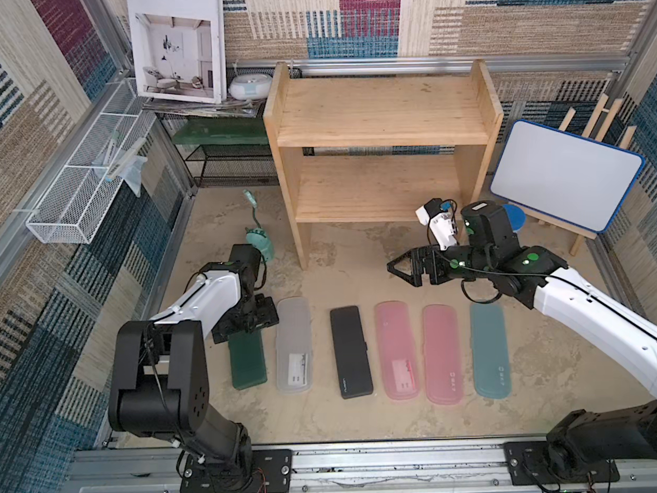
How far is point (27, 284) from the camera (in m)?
0.677
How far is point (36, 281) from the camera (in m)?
0.694
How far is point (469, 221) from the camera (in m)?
0.622
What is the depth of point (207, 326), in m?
0.554
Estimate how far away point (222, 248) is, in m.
1.081
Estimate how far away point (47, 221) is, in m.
0.675
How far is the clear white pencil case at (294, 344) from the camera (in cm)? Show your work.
Edges: (294, 297), (294, 392)
Physical size: about 22.1 cm
Size in the image = 392 - 297 = 95 px
Focal length: about 400 px
Distance = focal length * physical size / size in the image = 400 * 22.1 / 95 = 93.1 cm
